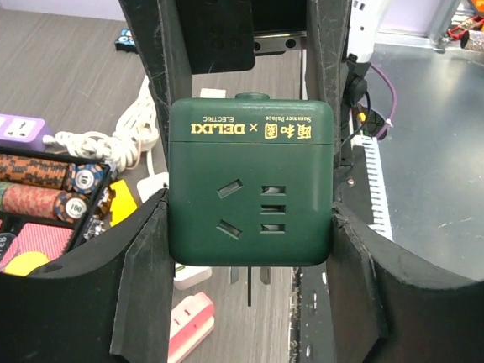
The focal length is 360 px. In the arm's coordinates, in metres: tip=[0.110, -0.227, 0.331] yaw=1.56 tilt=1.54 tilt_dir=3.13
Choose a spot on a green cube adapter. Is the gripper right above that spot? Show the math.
Green cube adapter: pixel (249, 182)
Spot straight below the gripper: (255, 207)
Offset right in the image ≈ -0.003 m
Offset up in the image ≈ -0.009 m, after correcting for the viewing angle (in raw pixels, the point is above the landing spot)
Image right, in the arm's axes = (cos(yaw), sin(yaw)) = (cos(1.56), sin(1.56)) = (0.011, 1.000)
Image up, in the arm's axes = (-sin(yaw), cos(yaw)) = (-1.000, 0.011)
Move = offset right × image right + offset up × image up = -0.003 × (0.011, 1.000) + (-0.009) × (-1.000, 0.011) = (0.009, -0.003) m
Target = tip + move = (0.110, -0.227) + (0.009, -0.003) = (0.119, -0.230) m
Distance to move = √(0.009² + (-0.003)²) = 0.009 m
Lined up (within 0.02 m)? 0.009 < 0.02, so yes
